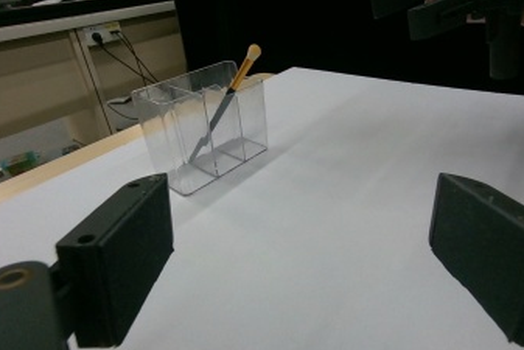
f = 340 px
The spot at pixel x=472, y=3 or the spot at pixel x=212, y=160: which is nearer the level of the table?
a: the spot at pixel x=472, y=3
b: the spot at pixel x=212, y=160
b: the spot at pixel x=212, y=160

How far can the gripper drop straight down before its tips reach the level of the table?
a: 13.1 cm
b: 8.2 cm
a: 13.1 cm

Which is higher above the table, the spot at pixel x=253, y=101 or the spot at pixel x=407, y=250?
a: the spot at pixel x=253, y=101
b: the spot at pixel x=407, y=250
a: the spot at pixel x=253, y=101

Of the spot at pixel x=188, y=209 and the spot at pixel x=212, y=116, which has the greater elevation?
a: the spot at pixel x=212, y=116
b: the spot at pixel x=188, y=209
a: the spot at pixel x=212, y=116

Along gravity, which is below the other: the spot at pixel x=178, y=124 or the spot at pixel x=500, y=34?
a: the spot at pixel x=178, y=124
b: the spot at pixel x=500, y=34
a: the spot at pixel x=178, y=124

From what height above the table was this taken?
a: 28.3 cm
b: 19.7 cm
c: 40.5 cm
b: 19.7 cm

